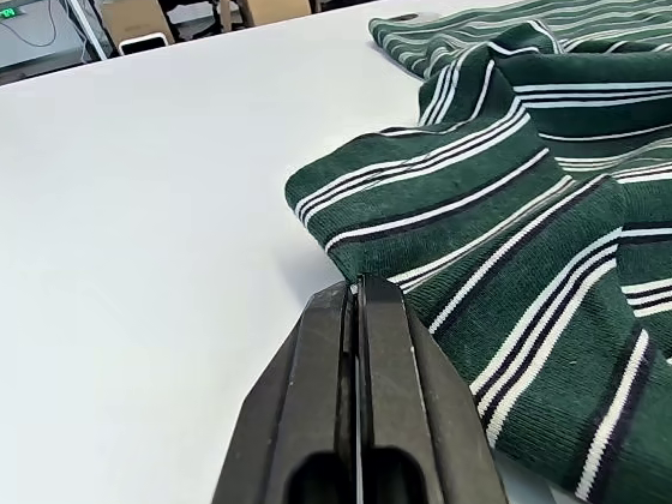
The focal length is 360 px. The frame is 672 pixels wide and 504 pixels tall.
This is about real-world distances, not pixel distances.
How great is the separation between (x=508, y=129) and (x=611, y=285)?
0.07m

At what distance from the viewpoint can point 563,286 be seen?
90mm

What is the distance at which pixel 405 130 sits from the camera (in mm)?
136

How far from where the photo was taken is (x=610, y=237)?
0.10 metres

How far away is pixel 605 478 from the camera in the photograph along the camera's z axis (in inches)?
2.47

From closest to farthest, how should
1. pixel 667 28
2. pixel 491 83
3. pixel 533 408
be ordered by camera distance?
pixel 533 408 → pixel 491 83 → pixel 667 28

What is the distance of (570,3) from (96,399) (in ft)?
1.63

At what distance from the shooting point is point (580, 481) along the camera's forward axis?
0.07m

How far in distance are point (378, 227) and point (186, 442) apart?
0.08m

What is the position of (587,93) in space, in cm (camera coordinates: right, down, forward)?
(11.7, -7.4, 17.2)

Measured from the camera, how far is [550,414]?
7.0cm

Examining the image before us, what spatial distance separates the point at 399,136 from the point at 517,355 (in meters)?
0.08

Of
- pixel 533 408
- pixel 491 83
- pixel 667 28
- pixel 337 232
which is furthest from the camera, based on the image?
pixel 667 28

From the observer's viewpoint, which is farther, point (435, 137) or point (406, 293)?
point (435, 137)

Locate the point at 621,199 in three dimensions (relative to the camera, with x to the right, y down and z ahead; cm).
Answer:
(8.2, -1.5, 10.5)

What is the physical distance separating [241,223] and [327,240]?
0.286 feet

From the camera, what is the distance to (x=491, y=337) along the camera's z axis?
0.08 meters

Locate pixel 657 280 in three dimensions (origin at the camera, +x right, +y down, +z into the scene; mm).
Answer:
(85, 8, 95)

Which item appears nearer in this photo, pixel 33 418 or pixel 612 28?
pixel 33 418

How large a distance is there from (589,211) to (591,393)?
0.175ft

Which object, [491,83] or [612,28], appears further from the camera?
[612,28]

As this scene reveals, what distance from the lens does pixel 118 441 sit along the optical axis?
101 mm

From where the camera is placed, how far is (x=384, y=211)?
102mm
